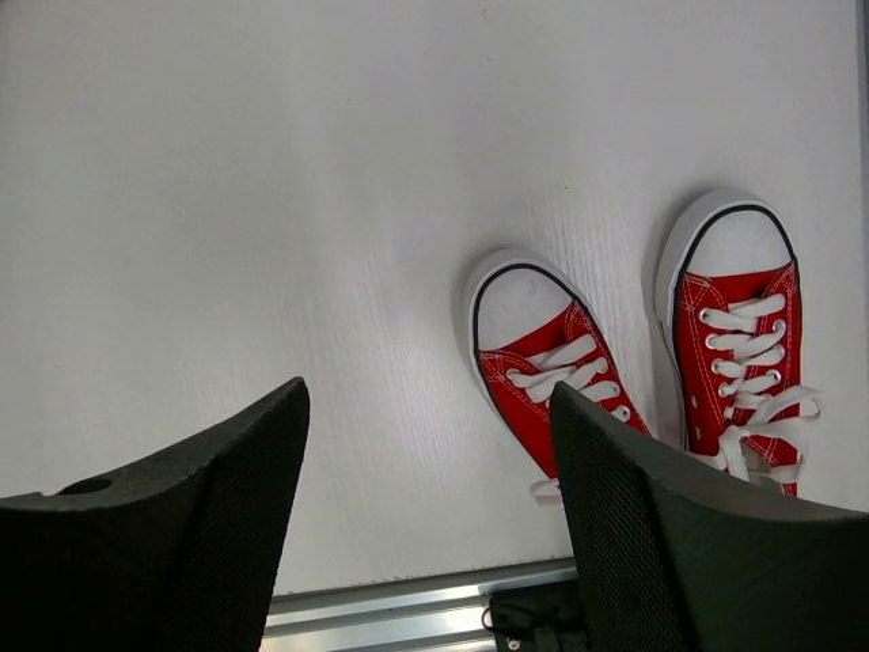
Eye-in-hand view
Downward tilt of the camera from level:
81 degrees
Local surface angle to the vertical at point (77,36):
90 degrees
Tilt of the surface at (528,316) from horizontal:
5 degrees
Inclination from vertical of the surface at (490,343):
66 degrees
